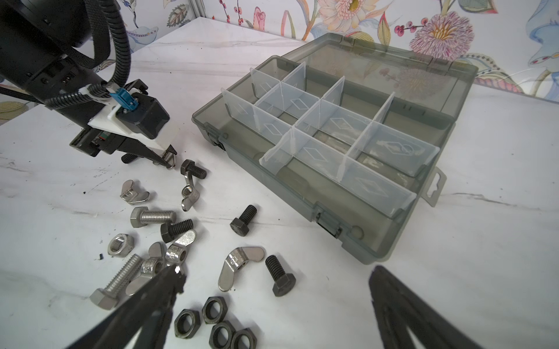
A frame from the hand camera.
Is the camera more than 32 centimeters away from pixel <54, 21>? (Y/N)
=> N.
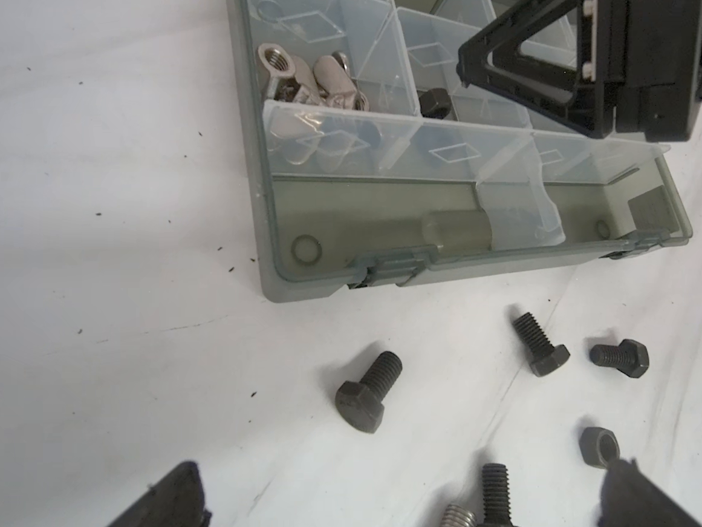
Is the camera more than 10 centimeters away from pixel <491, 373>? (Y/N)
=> Y.
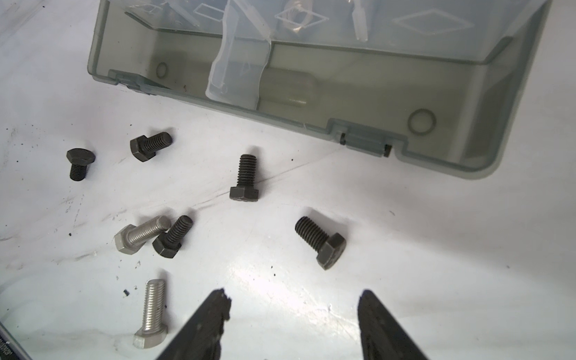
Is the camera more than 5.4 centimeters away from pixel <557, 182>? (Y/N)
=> Y.
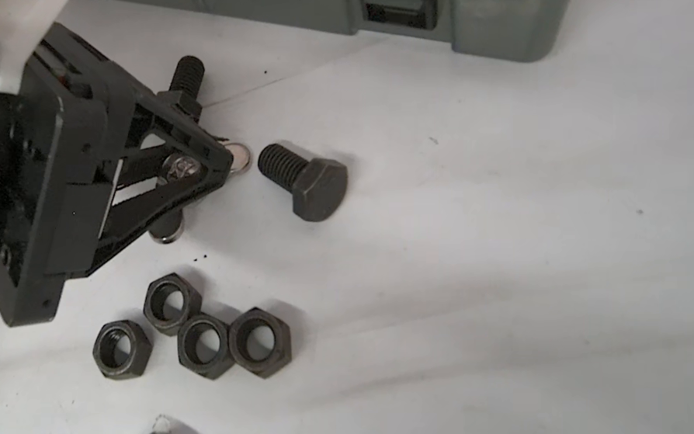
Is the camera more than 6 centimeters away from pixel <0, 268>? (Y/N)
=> Y.
